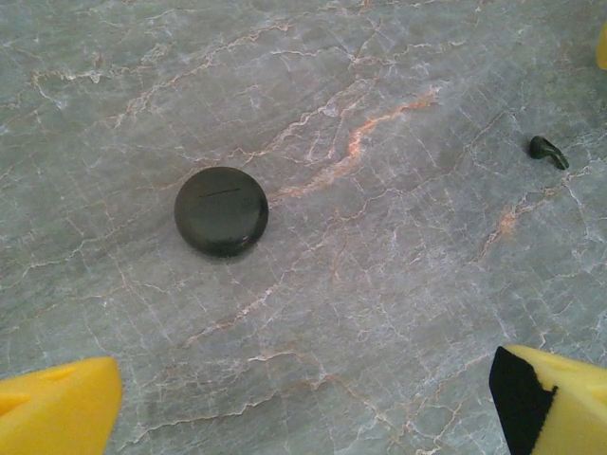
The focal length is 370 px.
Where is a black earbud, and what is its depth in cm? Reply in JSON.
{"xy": [549, 151], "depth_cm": 25.3}
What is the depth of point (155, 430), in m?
0.178
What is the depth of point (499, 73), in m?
0.279
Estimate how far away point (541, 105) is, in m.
0.278
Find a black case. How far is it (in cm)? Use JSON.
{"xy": [222, 211], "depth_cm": 19.4}
